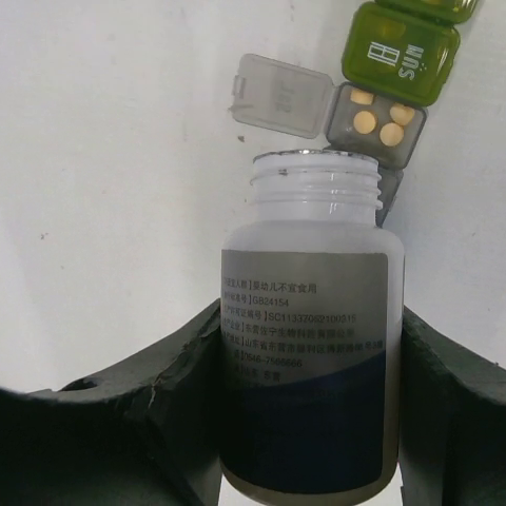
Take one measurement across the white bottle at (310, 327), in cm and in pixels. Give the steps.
Physical size ≈ 4.6 cm
Endpoints: (223, 326), (400, 330)
Size in the image = sqrt((400 - 223)^2 + (330 - 326)^2) = 177 px
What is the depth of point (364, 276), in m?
0.10
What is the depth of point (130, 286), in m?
0.31
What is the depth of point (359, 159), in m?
0.10
